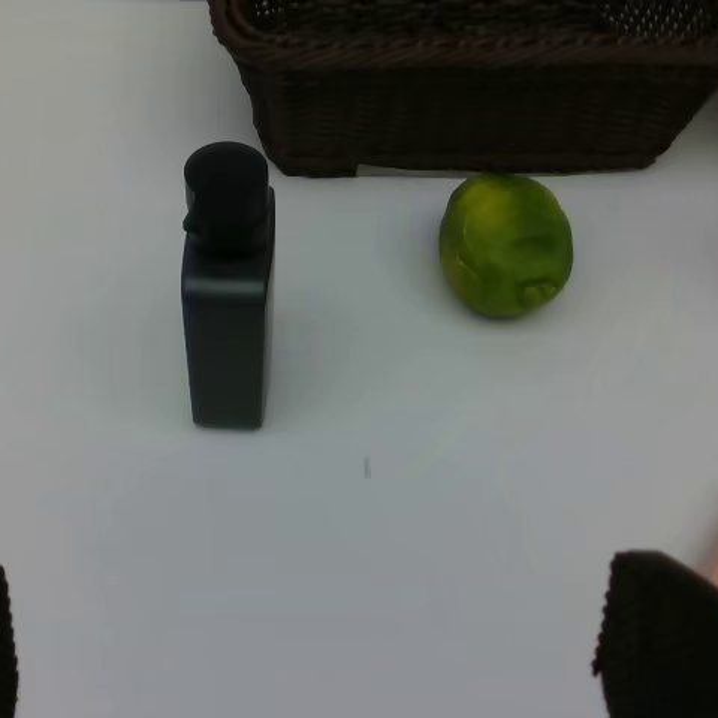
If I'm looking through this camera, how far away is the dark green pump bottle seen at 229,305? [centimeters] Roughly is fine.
Approx. 35 cm

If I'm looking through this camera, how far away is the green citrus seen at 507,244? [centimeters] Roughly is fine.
Approx. 45 cm

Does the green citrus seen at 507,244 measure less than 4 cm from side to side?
Nope

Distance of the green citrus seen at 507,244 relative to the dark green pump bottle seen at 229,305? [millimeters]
Approx. 165 mm

